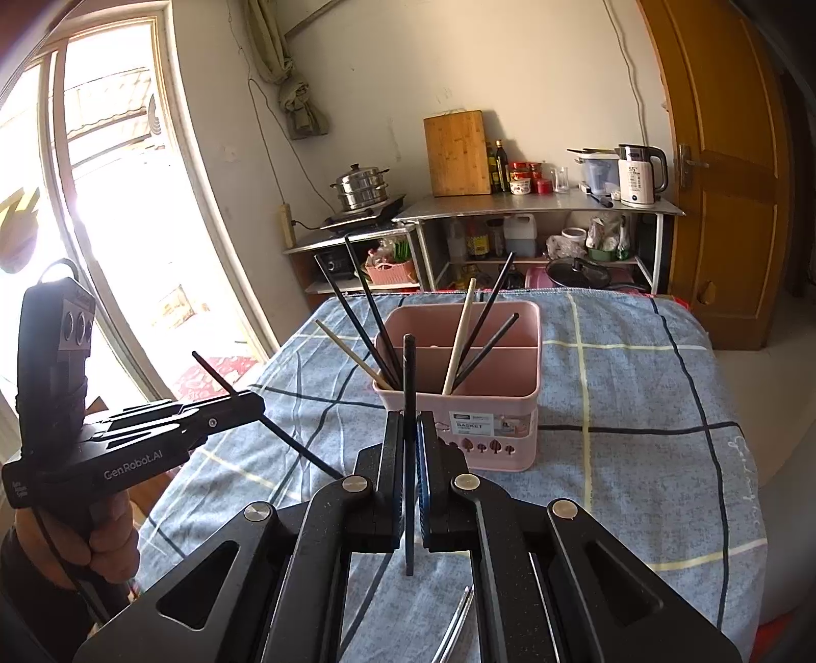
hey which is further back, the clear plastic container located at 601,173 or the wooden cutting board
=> The wooden cutting board.
